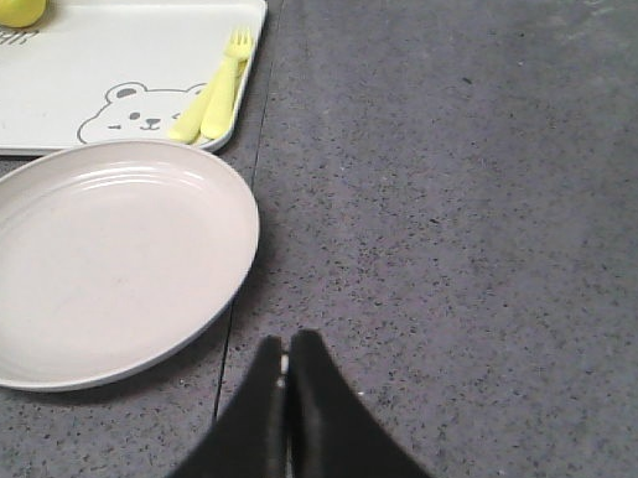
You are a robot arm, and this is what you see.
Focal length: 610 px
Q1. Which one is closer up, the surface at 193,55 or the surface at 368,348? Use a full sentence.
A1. Between the surface at 193,55 and the surface at 368,348, the one that comes first in depth is the surface at 368,348.

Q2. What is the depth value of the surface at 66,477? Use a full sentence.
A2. The range from the camera to the surface at 66,477 is 287 mm.

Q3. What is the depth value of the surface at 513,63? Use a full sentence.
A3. The distance between the lens and the surface at 513,63 is 538 mm.

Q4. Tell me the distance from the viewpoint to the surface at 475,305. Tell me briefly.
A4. The surface at 475,305 is at a depth of 351 mm.

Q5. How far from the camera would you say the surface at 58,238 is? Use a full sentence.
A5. The picture puts the surface at 58,238 at a depth of 398 mm.

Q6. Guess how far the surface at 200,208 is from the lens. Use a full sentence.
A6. The distance between the camera and the surface at 200,208 comes out to 408 mm.

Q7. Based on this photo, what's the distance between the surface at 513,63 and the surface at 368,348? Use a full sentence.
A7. distance from the surface at 513,63 to the surface at 368,348 is roughly 328 mm

